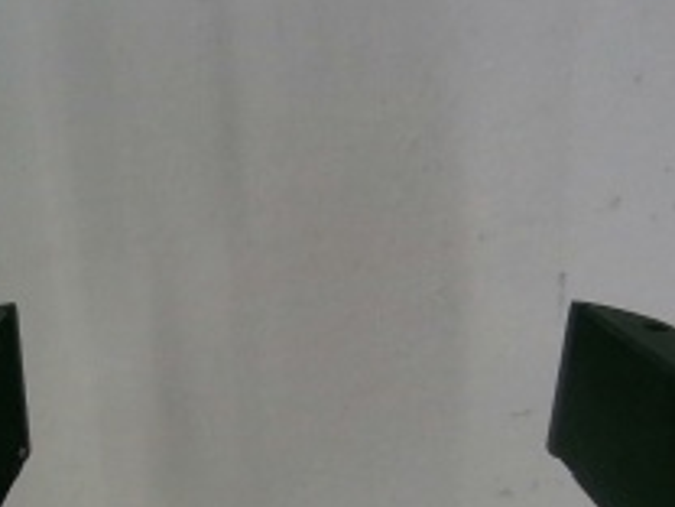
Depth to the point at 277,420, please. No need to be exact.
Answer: Approx. 211 mm.
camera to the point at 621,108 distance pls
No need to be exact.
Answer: Approx. 229 mm.
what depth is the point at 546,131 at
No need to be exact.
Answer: Approx. 223 mm.
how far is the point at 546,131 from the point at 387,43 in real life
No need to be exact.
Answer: Approx. 56 mm.
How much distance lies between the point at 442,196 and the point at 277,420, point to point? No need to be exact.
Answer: Approx. 83 mm.
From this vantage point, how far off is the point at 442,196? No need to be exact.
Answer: Approx. 216 mm.
